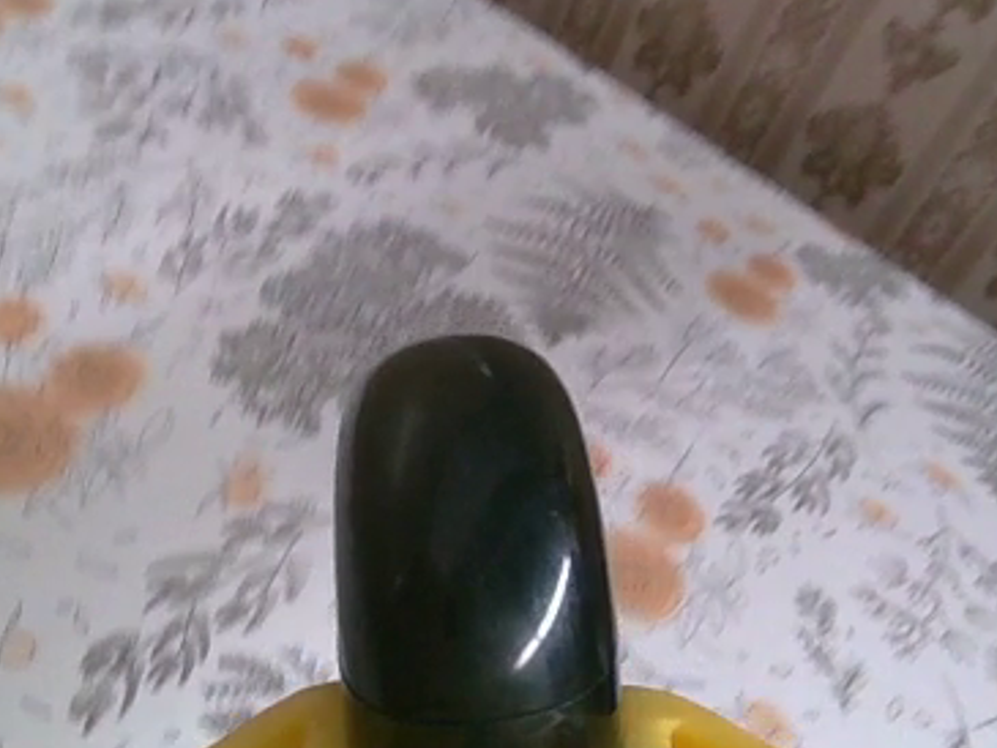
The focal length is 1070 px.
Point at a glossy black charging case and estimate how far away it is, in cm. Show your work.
Location: (473, 588)
Endpoints: (339, 650), (613, 621)
Size in the image = √((613 − 339)² + (650 − 621)²) = 276 px
Actual size ≈ 1.9 cm
Depth = focal length × actual size ÷ size in the image = 1070 × 1.9 ÷ 276 = 7.4 cm
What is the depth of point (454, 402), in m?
0.077
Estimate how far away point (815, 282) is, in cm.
59.1
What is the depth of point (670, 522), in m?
0.414
